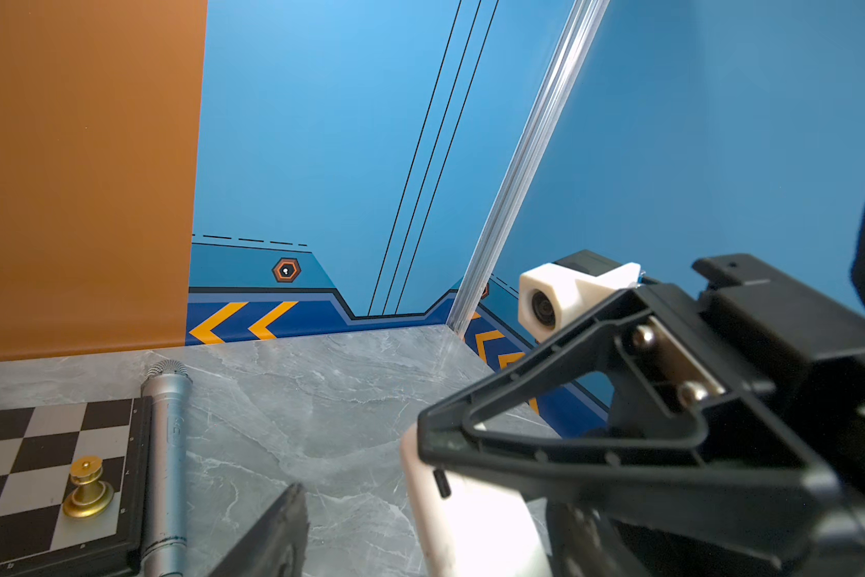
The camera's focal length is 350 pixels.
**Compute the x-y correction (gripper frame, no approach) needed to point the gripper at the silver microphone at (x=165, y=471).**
246 millimetres left, 192 millimetres down

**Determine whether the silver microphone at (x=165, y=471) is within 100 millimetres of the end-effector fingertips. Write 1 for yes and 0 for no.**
0

